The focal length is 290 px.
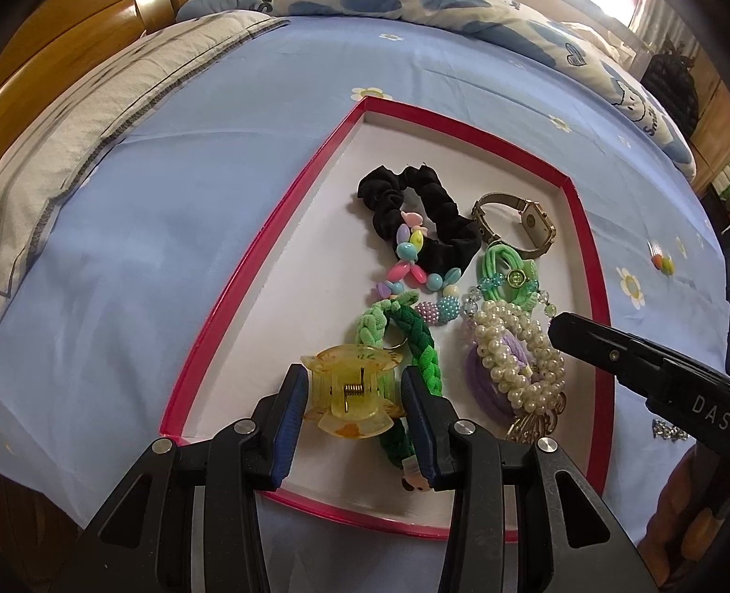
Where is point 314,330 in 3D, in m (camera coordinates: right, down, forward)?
(-0.024, 0.017, 0.138)

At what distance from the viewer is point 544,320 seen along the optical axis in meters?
0.16

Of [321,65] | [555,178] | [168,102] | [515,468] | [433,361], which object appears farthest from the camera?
[321,65]

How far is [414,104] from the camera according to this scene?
0.26 meters

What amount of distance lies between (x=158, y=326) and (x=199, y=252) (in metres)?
0.05

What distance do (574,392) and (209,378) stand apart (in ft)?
0.67

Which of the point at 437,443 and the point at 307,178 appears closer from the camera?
the point at 437,443

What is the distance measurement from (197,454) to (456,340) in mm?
128

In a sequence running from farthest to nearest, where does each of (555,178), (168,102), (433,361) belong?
(168,102)
(555,178)
(433,361)

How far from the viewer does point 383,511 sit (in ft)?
0.34

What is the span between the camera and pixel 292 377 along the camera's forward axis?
10.2 centimetres

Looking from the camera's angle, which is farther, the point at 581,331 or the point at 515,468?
the point at 581,331

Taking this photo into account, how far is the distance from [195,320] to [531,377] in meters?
0.18

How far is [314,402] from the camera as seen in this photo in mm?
101

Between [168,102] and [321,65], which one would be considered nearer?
[168,102]

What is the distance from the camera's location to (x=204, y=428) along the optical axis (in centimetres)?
10.7

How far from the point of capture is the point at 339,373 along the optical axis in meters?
0.10

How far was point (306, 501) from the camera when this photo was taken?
0.282 feet

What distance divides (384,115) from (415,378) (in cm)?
23.1

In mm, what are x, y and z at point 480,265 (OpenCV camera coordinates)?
(73, -20, 170)

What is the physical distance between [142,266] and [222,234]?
0.195 ft

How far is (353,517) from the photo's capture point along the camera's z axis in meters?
0.08

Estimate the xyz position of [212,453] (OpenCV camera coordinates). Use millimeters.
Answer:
(-40, 42, 60)
